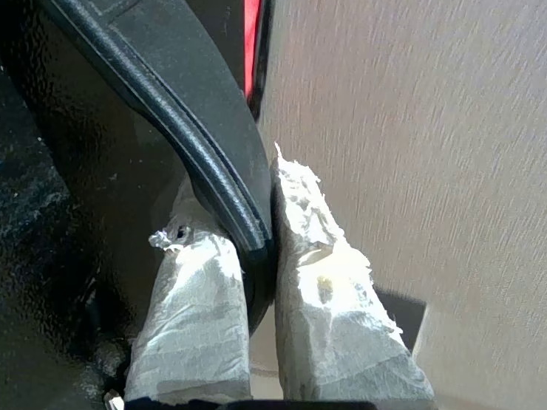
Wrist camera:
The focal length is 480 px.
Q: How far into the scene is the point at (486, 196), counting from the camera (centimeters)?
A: It's 30.9 centimeters away.
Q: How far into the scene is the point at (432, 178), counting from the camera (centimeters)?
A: It's 31.3 centimeters away.
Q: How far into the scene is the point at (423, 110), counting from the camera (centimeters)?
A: It's 28.9 centimeters away.
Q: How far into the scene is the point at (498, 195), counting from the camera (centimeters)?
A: It's 30.5 centimeters away.
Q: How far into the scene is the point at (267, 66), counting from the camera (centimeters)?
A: It's 30.4 centimeters away.
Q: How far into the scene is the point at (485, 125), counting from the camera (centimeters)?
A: It's 28.2 centimeters away.
